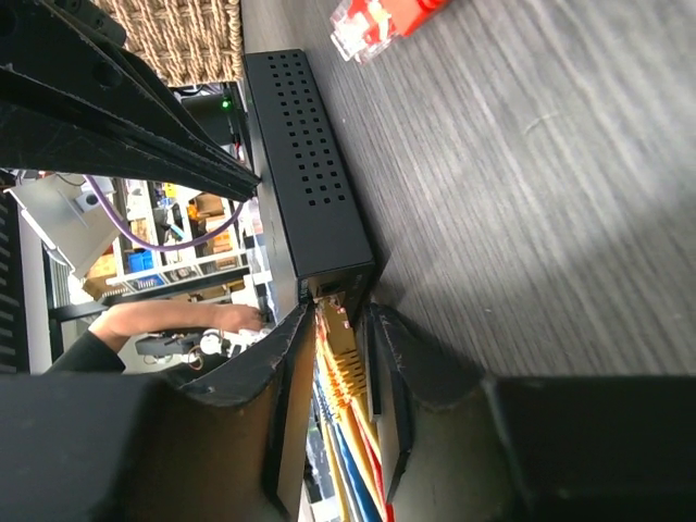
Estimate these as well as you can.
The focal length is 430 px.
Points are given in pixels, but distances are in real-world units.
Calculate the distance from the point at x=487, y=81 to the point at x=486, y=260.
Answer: about 31 millimeters
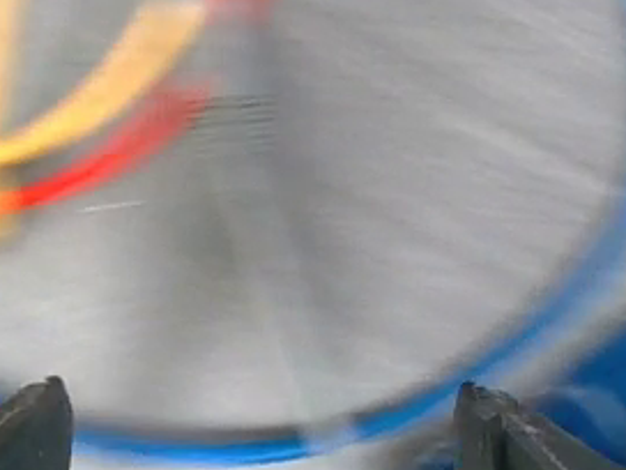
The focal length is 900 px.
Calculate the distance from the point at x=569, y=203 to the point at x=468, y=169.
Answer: about 30 millimeters
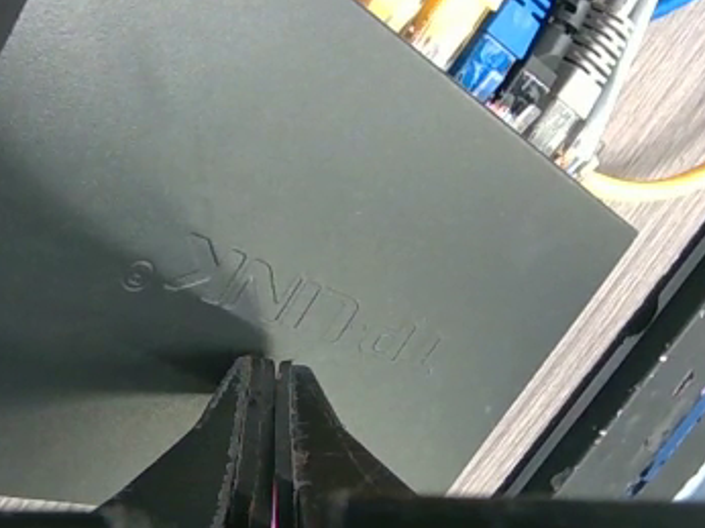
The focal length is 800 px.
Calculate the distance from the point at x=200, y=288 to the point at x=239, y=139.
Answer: about 26 millimeters
